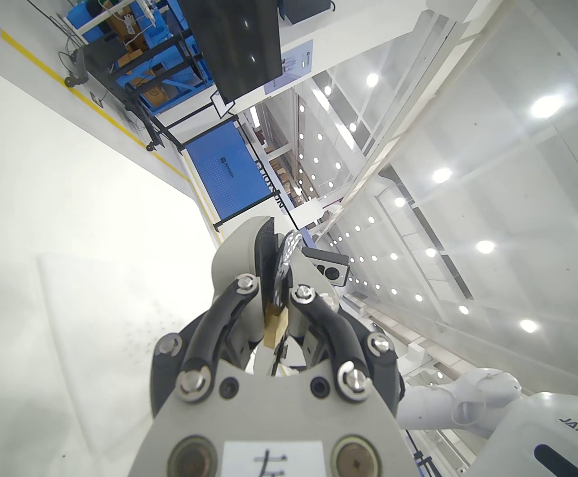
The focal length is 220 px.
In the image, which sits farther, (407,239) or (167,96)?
(407,239)

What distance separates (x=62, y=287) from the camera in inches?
8.47

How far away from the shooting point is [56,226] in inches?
9.39

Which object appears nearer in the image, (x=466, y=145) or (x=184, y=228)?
(x=184, y=228)

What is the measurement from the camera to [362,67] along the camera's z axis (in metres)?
4.24

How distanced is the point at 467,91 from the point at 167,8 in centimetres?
447.9

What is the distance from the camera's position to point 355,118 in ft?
16.58

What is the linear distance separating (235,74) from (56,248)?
2775 millimetres

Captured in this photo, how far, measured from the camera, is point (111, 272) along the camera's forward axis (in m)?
0.29

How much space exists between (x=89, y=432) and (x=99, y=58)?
8.144ft

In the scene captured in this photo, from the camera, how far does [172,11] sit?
7.385 feet

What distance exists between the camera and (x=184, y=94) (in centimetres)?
267.4

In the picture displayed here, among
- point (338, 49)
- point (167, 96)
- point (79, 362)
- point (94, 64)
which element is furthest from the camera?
point (338, 49)

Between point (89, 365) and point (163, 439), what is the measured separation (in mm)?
243

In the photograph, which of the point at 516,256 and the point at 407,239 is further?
the point at 407,239

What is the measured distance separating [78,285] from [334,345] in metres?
0.30

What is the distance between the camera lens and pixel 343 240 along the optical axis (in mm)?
7492

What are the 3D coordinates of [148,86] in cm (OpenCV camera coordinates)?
(-134.6, -153.8, 208.5)

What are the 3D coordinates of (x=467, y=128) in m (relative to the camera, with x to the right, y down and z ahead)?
(3.150, -1.862, 3.421)

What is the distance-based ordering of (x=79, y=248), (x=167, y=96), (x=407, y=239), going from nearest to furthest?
1. (x=79, y=248)
2. (x=167, y=96)
3. (x=407, y=239)

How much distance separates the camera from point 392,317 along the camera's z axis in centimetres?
674.6

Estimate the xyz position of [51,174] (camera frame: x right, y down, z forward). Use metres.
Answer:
(-0.299, -0.084, 0.260)

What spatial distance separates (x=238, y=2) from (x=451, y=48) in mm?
3243
